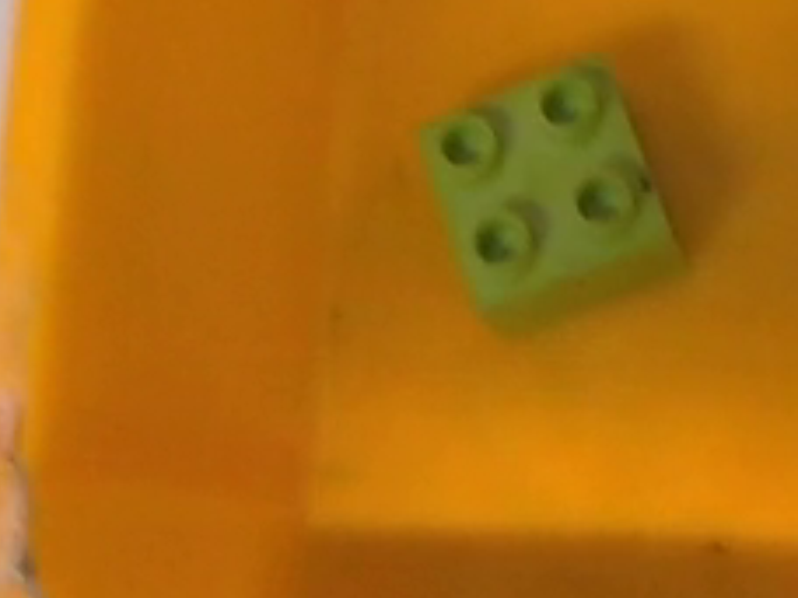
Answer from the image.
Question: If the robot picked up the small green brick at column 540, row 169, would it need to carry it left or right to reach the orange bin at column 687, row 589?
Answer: right

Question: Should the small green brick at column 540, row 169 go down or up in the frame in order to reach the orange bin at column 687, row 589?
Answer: down

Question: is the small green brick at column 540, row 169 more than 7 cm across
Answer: No

